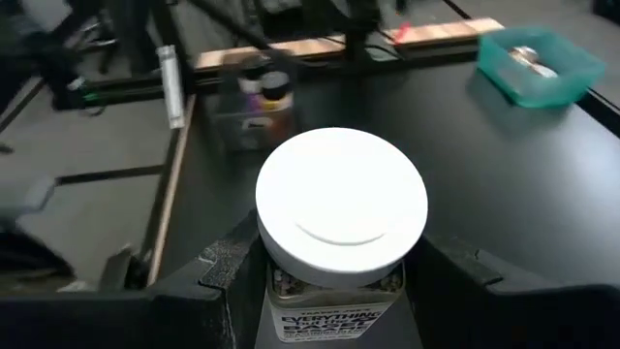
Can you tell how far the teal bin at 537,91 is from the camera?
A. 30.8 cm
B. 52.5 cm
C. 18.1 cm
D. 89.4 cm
B
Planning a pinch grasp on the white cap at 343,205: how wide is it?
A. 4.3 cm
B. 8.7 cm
A
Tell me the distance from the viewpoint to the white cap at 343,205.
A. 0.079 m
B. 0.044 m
A
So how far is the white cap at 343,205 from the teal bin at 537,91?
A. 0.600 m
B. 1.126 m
A
